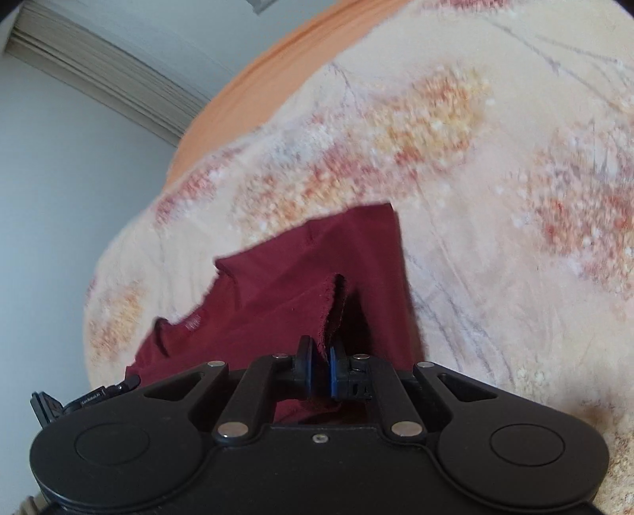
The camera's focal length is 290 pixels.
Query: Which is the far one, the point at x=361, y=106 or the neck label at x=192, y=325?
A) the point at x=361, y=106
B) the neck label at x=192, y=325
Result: B) the neck label at x=192, y=325
